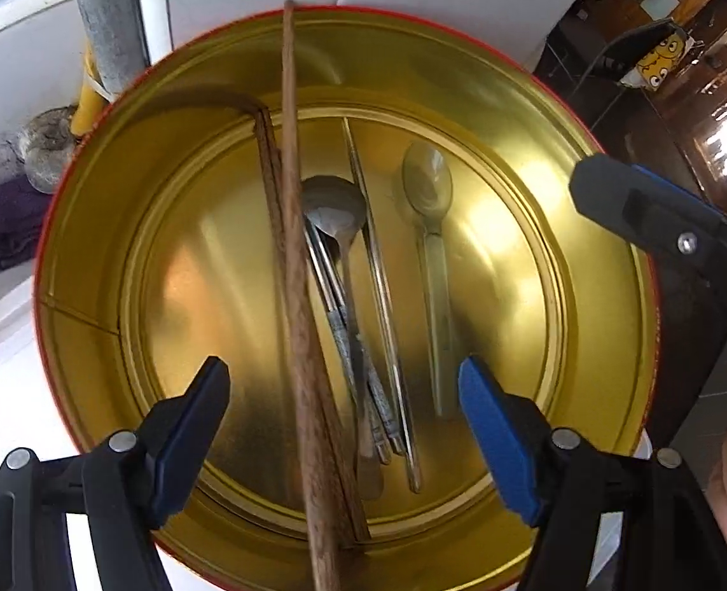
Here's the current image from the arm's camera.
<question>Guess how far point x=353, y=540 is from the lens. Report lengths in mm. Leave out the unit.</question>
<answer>166</answer>
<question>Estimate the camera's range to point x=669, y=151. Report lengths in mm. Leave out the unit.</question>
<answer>1942</answer>
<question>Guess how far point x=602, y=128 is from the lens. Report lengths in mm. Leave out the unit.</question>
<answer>1693</answer>
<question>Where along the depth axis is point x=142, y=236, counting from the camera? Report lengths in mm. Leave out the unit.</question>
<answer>183</answer>
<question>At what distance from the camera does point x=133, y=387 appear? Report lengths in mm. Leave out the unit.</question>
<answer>164</answer>
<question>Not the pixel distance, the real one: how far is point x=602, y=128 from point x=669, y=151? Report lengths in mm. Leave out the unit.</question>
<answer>861</answer>
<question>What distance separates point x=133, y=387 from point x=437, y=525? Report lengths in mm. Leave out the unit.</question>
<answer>172</answer>
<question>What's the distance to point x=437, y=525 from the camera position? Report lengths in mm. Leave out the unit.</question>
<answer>181</answer>
